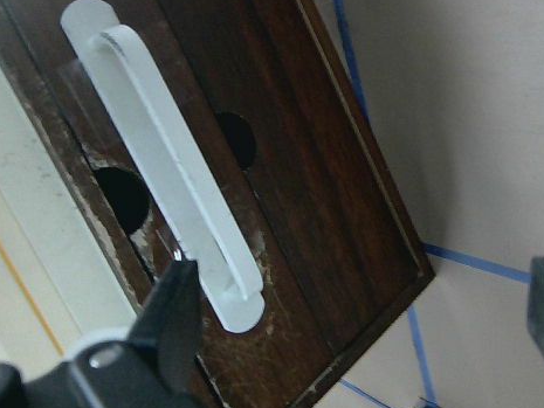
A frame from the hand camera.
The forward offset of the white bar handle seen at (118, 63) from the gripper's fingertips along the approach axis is 5 in.
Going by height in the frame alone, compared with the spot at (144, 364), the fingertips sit higher.
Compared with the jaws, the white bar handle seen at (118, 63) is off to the left.
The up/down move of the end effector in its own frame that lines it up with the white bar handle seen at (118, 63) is 2 in up.
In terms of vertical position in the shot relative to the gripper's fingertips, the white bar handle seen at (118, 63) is further up.
